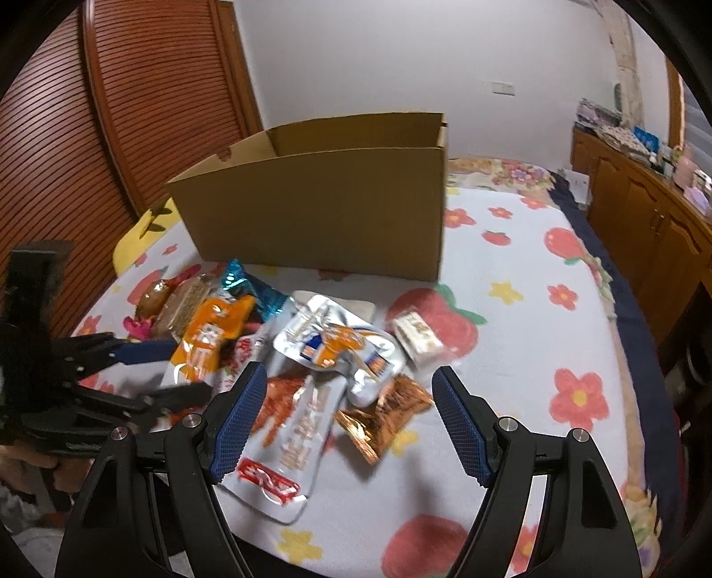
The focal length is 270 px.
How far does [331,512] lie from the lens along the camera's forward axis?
0.391ft

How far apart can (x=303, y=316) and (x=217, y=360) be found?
0.078 m

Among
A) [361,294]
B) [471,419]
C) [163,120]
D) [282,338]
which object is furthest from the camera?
[163,120]

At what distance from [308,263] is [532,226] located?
0.939ft

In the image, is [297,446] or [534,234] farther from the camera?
[534,234]

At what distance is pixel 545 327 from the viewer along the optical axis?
0.184 meters

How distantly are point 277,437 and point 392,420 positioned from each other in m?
0.069

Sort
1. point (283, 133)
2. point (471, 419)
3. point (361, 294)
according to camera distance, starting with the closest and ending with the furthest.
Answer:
1. point (471, 419)
2. point (361, 294)
3. point (283, 133)

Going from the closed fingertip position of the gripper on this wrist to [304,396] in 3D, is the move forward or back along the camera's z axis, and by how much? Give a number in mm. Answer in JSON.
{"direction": "forward", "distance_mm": 33}

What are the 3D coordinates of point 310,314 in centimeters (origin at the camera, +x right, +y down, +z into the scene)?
(-2.8, 1.5, 20.2)

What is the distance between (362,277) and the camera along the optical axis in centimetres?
26.4

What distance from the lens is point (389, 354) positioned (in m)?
0.190

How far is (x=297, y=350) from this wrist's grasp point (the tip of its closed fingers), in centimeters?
5.5

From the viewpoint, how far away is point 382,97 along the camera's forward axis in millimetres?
1654

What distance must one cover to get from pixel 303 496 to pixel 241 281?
0.177 meters

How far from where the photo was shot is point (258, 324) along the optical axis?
23.2cm

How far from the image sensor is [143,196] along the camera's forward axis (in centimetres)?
70.2

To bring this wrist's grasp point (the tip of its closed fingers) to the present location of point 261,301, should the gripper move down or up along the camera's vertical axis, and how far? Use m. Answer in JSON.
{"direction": "up", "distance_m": 0.030}

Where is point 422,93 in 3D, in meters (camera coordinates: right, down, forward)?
(0.536, -1.467, 1.546)

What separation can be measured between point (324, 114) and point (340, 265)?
214.6 cm

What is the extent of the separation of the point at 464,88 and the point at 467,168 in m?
0.971

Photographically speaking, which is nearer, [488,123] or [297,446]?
[297,446]

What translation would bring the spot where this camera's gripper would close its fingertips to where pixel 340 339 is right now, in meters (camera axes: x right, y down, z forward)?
(-0.007, -0.007, 0.049)

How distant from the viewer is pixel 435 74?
1407 millimetres

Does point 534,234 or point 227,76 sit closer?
point 534,234

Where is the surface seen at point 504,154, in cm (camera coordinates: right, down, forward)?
(120.7, -108.8, 166.5)

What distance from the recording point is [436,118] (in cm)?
31.7
